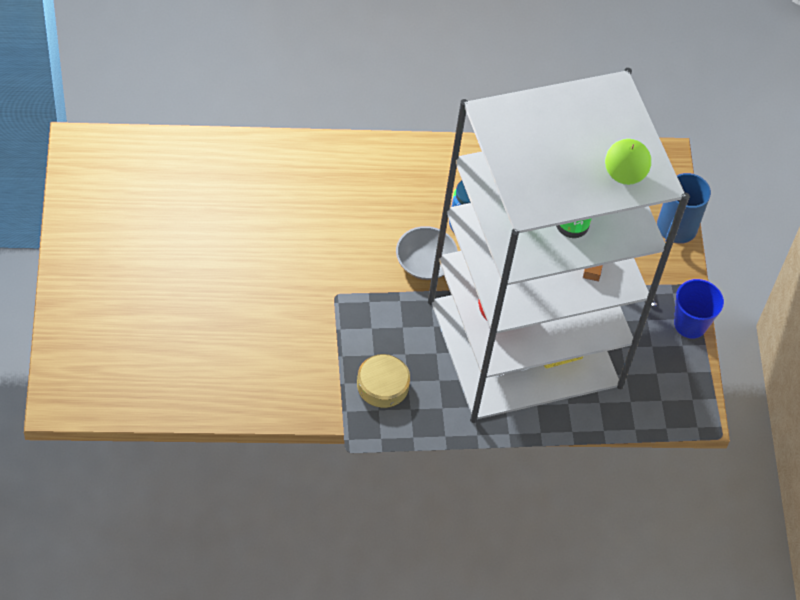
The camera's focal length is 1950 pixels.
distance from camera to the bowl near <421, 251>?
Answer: about 3.32 meters
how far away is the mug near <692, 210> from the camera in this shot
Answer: about 3.29 meters
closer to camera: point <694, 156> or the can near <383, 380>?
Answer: the can near <383, 380>
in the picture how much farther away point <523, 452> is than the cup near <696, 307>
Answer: about 0.59 meters
